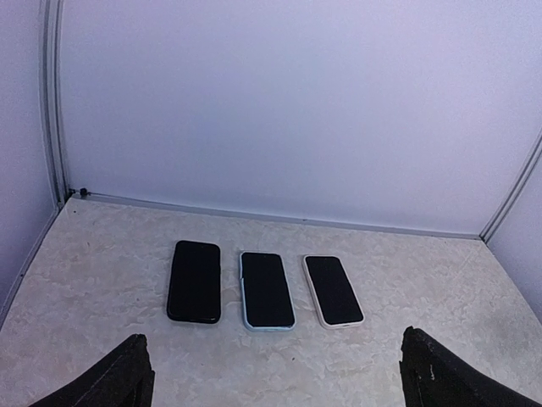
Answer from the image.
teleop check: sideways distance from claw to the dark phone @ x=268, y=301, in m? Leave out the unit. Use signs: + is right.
-0.006
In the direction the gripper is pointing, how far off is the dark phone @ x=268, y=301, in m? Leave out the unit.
0.260
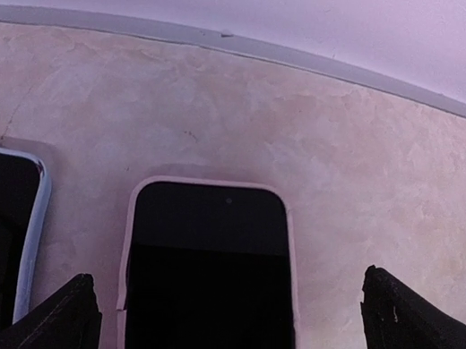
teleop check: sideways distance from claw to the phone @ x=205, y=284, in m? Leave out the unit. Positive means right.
-0.009
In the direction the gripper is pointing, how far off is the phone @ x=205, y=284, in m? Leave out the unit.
0.019
